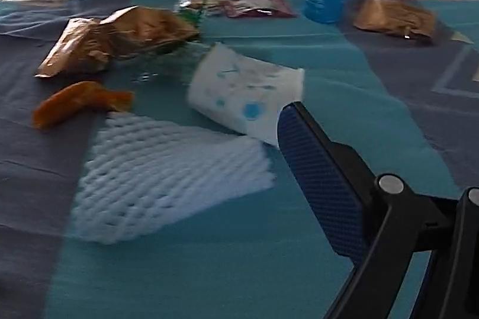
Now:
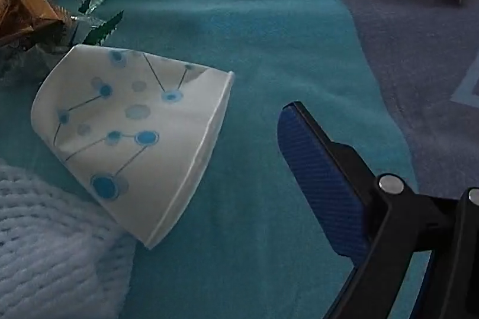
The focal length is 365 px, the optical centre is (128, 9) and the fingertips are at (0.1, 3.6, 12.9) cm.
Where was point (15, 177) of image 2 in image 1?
[170, 125]
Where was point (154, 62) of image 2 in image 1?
[256, 62]
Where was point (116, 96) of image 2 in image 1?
[242, 73]
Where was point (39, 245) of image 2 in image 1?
[209, 149]
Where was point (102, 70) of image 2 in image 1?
[233, 59]
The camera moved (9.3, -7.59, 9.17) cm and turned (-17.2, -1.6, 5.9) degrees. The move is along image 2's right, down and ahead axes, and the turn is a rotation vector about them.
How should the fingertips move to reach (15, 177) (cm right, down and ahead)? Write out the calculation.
In image 1: (170, 125)
Lens distortion: too large to triangulate
Depth ≈ 15.2 cm
Right of the camera ≈ -5.3 cm
Down from the camera ≈ 7.9 cm
Offset = (right, down, depth) - fingertips = (-5.3, 7.9, 15.2) - (0.1, 3.6, 12.9) = (-5.4, 4.3, 2.3) cm
Would the fingertips close on that exact spot? no
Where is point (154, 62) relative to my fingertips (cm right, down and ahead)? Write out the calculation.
In image 1: (256, 62)
Lens distortion: small
With the camera's turn undone = (256, 62) rotated by (17.2, 1.6, -5.9) degrees = (268, -63)
Shift in y = -63 - 62 = -125 px
Pixels from centre = -63 - 9 = -72 px
Depth = (focal length * move down - pixels from centre * move ahead) / shift = (365 * (-7.59) - (-72) * 9.17) / (-125) = (-2770.35 - (-660.24)) / (-125) = -2110.11 / (-125) = 16.9 cm
Right of the camera = (x - centre x) * depth / focal length = (154 - 128) * 16.9 / 365 = 1.2 cm
Down from the camera = (y - centre y) * depth / focal length = (62 - 9) * 16.9 / 365 = 2.5 cm
Offset = (right, down, depth) - fingertips = (1.2, 2.5, 16.9) - (0.1, 3.6, 12.9) = (1.1, -1.1, 4.0) cm
Would the fingertips close on that exact spot? no
